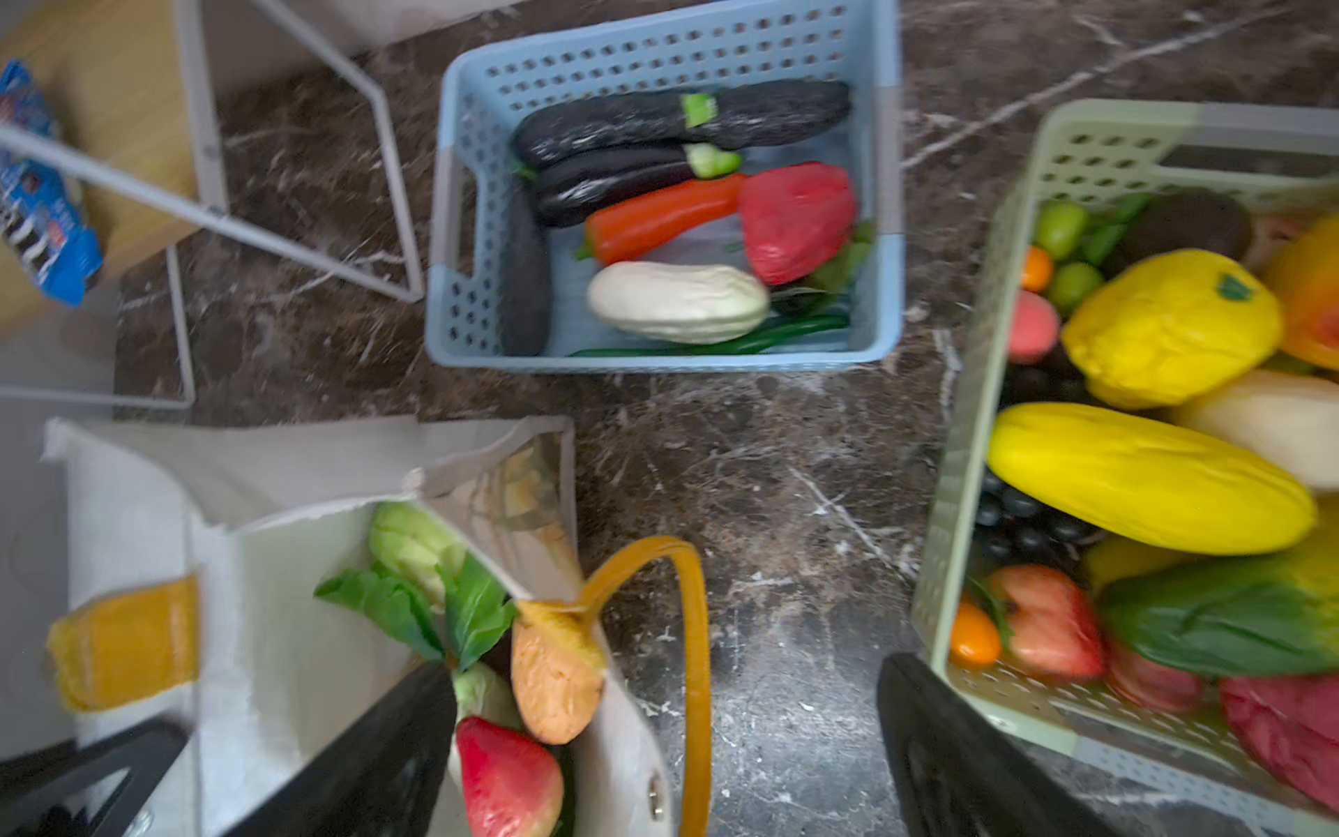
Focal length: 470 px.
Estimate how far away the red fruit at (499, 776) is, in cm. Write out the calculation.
True size ~ 5.3 cm
Edges: (461, 776), (561, 776)
Size in the image = 561 - 461 = 100 px
Distance = focal length * true size / size in the image = 470 * 5.3 / 100 = 24.9 cm
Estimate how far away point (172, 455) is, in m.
0.179
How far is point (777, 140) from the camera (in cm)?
34.3
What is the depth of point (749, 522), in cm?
34.2
